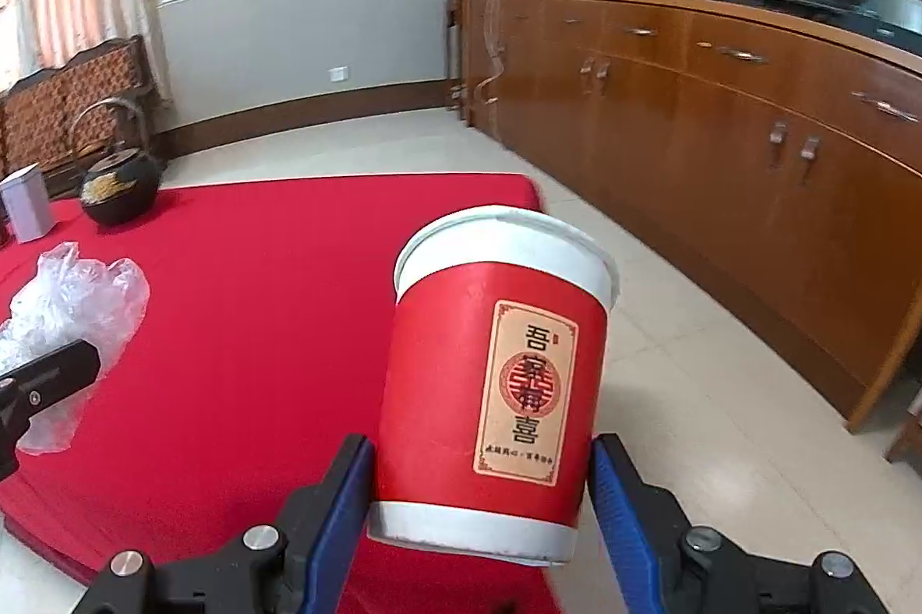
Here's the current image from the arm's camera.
> How much distance separates the camera from the cloth at (x=255, y=359), in cm?
33.7
> What's the range from the camera to the red cup at (x=506, y=295), in cm?
10.7
> How about the red cup at (x=506, y=295), does it exceed 2 cm across?
yes
> Depth of the plastic bag from the viewer, in cm?
15.2
